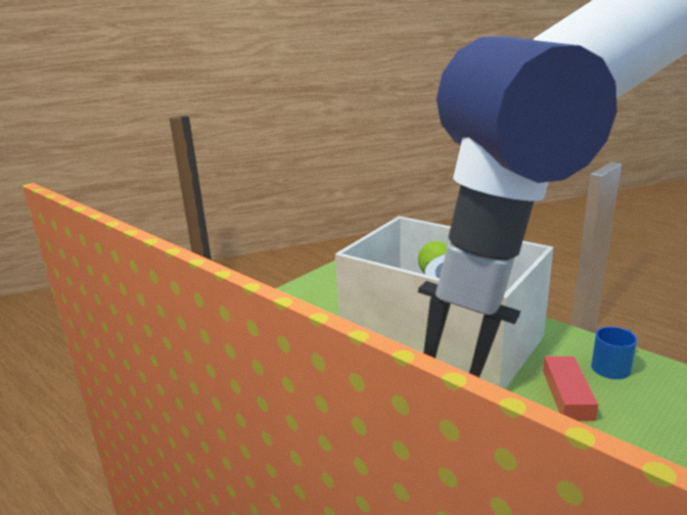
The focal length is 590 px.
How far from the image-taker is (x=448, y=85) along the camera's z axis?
0.495 metres

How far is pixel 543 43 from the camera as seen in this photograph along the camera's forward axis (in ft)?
1.413

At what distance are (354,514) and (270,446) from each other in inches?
5.71

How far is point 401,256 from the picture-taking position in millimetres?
1466

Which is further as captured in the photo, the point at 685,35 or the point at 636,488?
the point at 685,35

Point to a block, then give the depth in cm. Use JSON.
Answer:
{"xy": [569, 388], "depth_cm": 108.3}

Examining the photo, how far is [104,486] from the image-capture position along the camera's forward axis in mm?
1918

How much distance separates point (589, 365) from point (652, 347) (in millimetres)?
1490

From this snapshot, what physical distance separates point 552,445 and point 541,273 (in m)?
0.802

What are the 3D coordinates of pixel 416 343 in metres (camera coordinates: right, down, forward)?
(0.151, 0.177, 1.203)

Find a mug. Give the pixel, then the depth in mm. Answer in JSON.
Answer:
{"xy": [613, 357], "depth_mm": 1142}

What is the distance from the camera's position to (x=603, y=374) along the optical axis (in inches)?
45.99

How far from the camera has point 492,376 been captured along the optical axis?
1.119m

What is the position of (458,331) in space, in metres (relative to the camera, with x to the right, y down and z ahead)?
(0.222, 0.143, 1.128)

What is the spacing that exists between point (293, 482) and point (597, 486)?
1.383 ft

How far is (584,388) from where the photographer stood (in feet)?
3.545

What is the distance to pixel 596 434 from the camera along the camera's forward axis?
0.424 m
